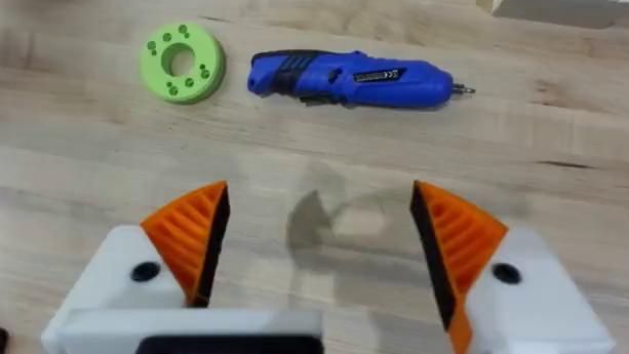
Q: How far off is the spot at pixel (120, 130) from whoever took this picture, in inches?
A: 16.7 in
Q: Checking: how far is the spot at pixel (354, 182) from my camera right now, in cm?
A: 39.5 cm
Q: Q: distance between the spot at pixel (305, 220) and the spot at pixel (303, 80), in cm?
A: 14.4 cm
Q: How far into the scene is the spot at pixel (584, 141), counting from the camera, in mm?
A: 377 mm
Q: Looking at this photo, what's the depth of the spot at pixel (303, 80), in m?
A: 0.372 m
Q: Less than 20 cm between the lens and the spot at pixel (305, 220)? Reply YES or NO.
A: NO
